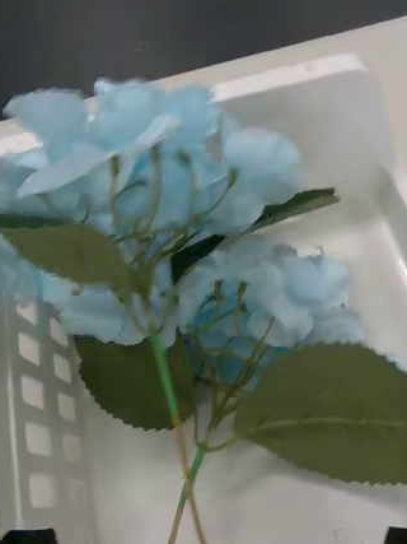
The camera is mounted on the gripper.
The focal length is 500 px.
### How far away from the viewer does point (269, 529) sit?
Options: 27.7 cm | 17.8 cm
27.7 cm

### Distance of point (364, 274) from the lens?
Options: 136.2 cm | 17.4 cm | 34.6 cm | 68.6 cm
34.6 cm

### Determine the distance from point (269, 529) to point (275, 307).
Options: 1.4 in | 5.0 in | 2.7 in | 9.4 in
5.0 in

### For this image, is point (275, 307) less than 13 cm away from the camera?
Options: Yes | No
No

